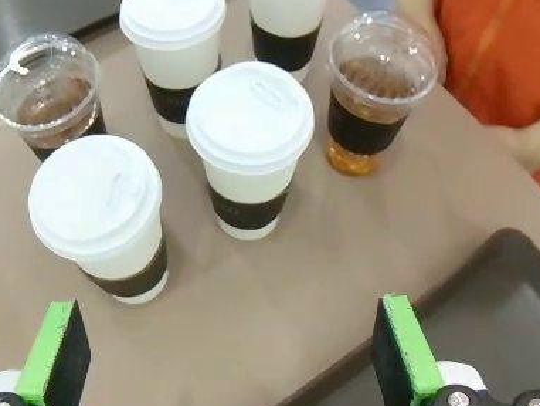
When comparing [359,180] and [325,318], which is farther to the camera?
[359,180]

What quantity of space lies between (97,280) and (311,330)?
19.1cm

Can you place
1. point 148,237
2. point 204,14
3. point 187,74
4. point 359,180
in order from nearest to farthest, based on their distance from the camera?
point 148,237 < point 204,14 < point 187,74 < point 359,180

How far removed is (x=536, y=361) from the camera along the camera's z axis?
43.6 cm

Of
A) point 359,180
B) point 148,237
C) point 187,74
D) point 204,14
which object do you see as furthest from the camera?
point 359,180

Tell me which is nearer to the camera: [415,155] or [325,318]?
[325,318]

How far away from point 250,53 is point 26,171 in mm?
291

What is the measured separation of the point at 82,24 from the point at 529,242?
1.832 feet

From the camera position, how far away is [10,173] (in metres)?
0.501

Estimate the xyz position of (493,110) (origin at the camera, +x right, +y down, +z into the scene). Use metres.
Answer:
(0.287, -0.114, 0.605)

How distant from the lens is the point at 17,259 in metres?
0.459

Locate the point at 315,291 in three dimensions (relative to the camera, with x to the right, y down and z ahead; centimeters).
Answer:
(4.2, 8.1, 46.4)

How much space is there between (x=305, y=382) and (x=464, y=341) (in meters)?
0.152

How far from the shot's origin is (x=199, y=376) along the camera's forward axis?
0.424 metres

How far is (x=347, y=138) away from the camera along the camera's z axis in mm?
457

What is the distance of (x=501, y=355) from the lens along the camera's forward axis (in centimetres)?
43.9

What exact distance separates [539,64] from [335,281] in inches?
13.14

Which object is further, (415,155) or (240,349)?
(415,155)

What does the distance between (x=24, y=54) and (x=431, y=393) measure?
1.210ft

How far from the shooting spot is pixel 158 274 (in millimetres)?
415

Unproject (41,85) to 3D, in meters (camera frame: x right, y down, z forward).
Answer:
(-0.168, -0.085, 0.345)

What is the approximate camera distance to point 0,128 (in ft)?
1.728

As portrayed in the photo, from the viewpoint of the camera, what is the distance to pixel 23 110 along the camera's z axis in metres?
0.348
